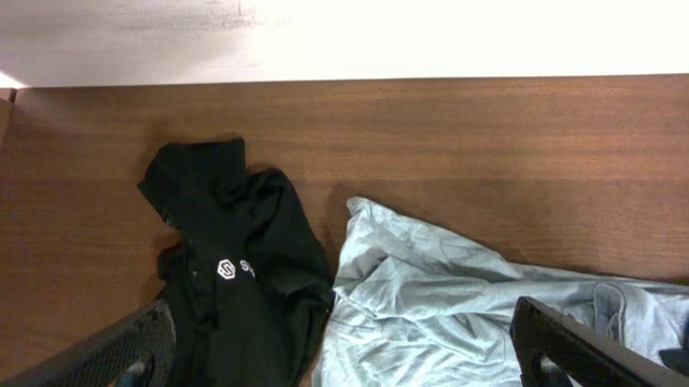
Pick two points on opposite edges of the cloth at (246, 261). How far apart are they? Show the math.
True size ≈ 20.4 cm
Endpoints: (159, 274), (323, 251)
Apparent size = √((323 − 159)² + (274 − 251)²) = 166 px
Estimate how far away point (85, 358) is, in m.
0.064
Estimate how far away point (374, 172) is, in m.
0.467
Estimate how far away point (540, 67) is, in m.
0.463
